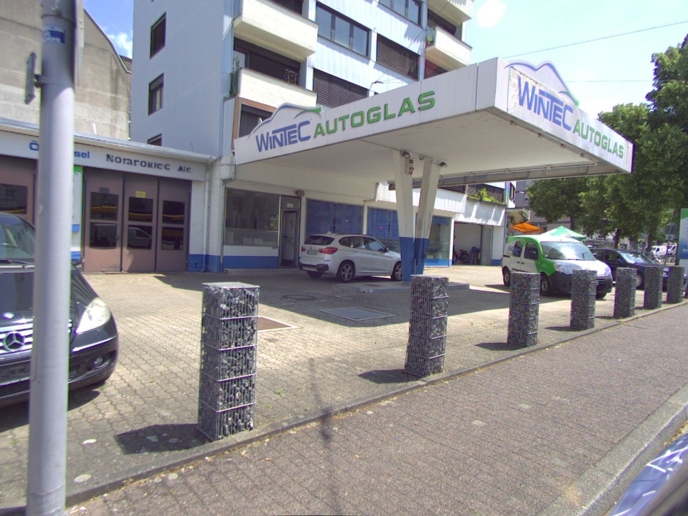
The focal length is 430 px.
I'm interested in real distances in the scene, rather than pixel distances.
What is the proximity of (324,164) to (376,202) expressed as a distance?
556cm

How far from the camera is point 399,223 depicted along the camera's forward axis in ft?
42.3

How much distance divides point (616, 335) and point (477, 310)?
2.39m

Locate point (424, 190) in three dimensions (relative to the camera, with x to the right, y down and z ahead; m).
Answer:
(2.50, -2.04, 13.62)

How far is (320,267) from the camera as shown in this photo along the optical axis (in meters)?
13.8

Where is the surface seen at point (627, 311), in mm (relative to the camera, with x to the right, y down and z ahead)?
(5937, 1089, 9401)

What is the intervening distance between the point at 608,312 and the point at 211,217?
12244mm

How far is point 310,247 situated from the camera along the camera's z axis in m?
14.1

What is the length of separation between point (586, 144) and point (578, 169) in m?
3.88

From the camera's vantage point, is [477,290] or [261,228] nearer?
[477,290]

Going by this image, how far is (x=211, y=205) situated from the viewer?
15290 mm

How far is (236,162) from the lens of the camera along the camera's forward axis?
13.8m

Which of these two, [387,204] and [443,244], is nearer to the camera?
[387,204]

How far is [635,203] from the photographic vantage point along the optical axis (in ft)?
86.7

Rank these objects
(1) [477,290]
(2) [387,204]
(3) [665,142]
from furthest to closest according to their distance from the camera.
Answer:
(3) [665,142]
(2) [387,204]
(1) [477,290]

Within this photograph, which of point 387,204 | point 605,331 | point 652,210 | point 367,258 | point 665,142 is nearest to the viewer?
point 605,331

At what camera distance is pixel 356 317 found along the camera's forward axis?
7383mm

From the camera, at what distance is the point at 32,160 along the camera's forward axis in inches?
455

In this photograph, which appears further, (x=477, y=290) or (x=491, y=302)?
(x=477, y=290)

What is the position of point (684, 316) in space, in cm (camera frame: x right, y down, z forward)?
(735, 122, 976)

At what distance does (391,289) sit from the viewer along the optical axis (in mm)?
11644

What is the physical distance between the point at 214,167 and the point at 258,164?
159 centimetres

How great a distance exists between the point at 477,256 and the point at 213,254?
20753mm
